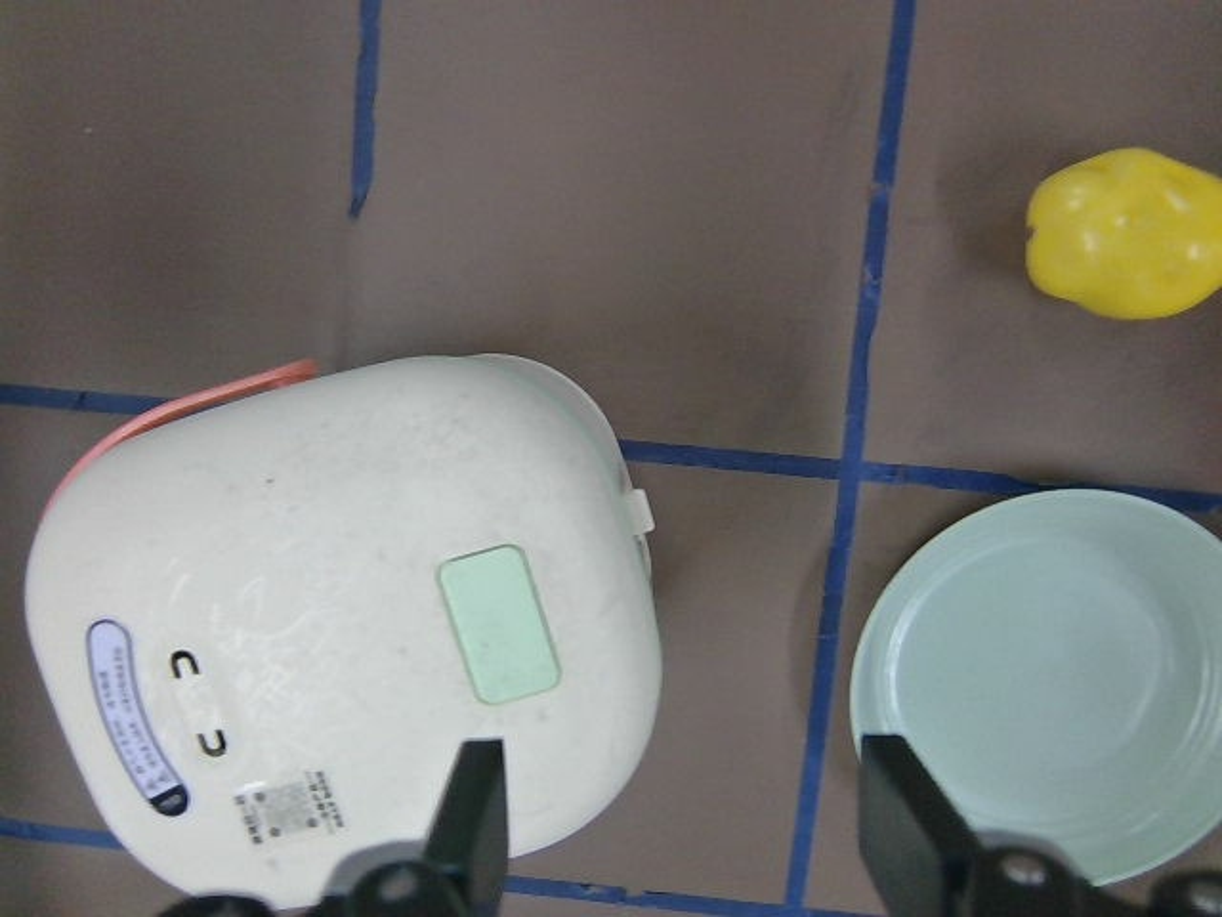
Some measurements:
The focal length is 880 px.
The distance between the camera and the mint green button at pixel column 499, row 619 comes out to 25 cm.
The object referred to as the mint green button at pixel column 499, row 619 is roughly 4 cm long.
